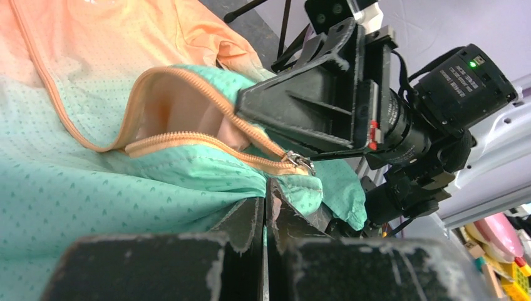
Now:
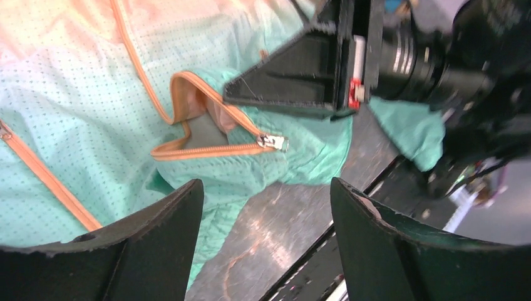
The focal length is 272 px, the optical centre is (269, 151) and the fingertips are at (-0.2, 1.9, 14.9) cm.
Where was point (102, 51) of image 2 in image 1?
[8, 93]
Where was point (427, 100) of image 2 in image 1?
[390, 153]
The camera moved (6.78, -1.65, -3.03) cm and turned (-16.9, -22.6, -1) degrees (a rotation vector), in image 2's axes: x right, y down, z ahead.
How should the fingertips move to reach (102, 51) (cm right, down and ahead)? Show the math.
In image 1: (8, 93)
Lens distortion: small
Without the rotation = (8, 93) rotated by (16.9, 22.6, 1) degrees = (151, 23)
Disparity in x = 151 − 102 = 49 px
Pixels from centre = 151 − 269 = -118 px
Depth = (focal length × move right − pixels from centre × move ahead) ÷ disparity = (272 × 6.78 − (-118) × (-3.03)) ÷ 49 = (1844.16 − 357.54) ÷ 49 = 1486.62 ÷ 49 = 30.3 cm
Right of the camera ≈ -18.9 cm
Down from the camera ≈ -11.2 cm
Offset = (right, down, depth) − fingertips = (-18.9, -11.2, 30.3) − (-0.2, 1.9, 14.9) = (-18.7, -13.1, 15.4) cm
Would the fingertips close on that exact spot? no
